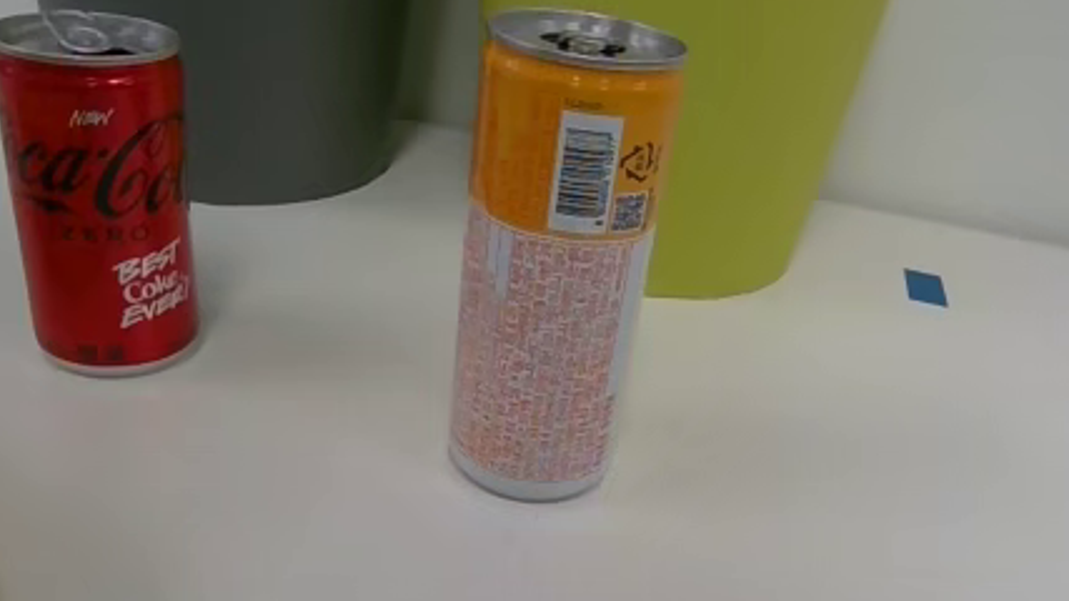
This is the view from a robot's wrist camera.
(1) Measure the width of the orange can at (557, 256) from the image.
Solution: about 0.05 meters
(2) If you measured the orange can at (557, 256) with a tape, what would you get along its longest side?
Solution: about 0.14 meters
